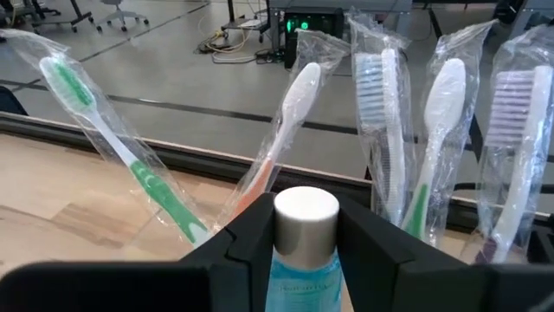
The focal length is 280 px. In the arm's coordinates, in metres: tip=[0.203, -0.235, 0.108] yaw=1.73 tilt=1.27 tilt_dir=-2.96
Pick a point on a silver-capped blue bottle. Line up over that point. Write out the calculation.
Silver-capped blue bottle: at (302, 238)
Going straight down, the gripper lands at: (304, 204)
Offset right in the image ≈ -0.002 m
Offset up in the image ≈ -0.021 m
Image right, in the arm's axes = (cos(yaw), sin(yaw)) = (cos(1.73), sin(1.73)) = (-0.159, 0.987)
Image up, in the arm's axes = (-sin(yaw), cos(yaw)) = (-0.987, -0.159)
Move = offset right · image right + offset up · image up = -0.002 · (-0.159, 0.987) + (-0.021) · (-0.987, -0.159) = (0.021, 0.001) m
Goal = tip + move = (0.203, -0.235) + (0.021, 0.001) = (0.224, -0.234) m
Length of the move = √(0.021² + 0.001²) = 0.021 m
Lined up before moving (within 0.02 m)? 0.021 ≥ 0.02, so no
